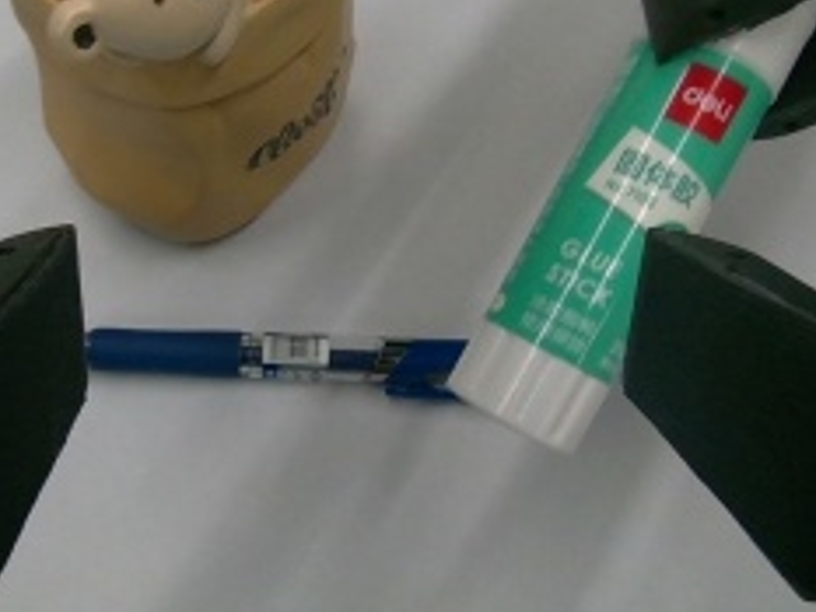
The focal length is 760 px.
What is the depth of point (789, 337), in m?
0.078
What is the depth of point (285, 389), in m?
0.195
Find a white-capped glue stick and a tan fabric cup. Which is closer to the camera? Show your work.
White-capped glue stick: pixel (646, 173), depth ≈ 12.5 cm
Tan fabric cup: pixel (187, 134), depth ≈ 16.4 cm
Compare the depths: 12.5 < 16.4
Answer: white-capped glue stick
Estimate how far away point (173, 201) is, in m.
0.185
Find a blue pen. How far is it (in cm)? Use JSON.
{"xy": [309, 358], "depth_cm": 18.8}
